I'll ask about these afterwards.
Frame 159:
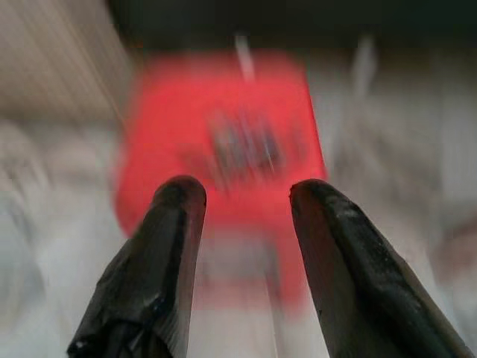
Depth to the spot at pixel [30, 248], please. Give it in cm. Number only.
79.6
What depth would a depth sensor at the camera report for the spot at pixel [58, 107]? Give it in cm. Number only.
89.6
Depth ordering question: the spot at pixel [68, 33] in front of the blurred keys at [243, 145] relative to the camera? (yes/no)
No
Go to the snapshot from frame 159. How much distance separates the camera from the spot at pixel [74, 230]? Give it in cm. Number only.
81.6
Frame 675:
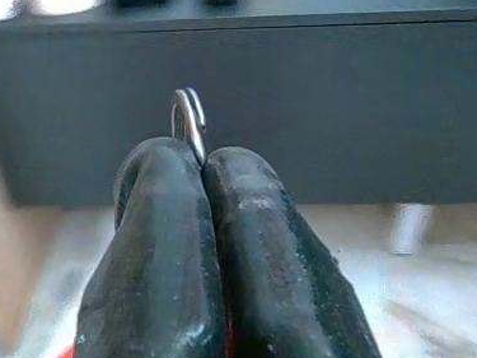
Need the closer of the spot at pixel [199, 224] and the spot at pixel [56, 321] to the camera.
spot at pixel [199, 224]
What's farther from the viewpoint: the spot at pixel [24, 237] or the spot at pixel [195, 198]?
spot at pixel [24, 237]
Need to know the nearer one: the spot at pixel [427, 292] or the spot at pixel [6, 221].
spot at pixel [6, 221]
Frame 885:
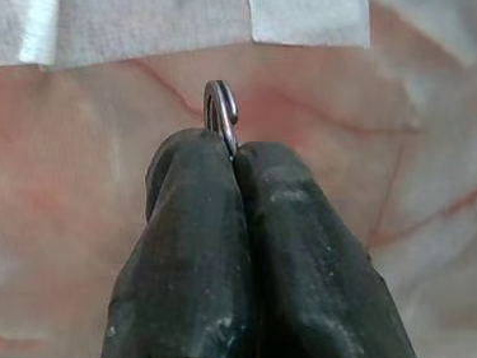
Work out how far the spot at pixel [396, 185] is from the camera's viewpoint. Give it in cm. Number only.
17.8
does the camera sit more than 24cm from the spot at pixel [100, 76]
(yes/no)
No
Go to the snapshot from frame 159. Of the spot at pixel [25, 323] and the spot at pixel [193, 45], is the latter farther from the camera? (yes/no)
Yes
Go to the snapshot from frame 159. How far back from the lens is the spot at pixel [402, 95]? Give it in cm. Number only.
102.7
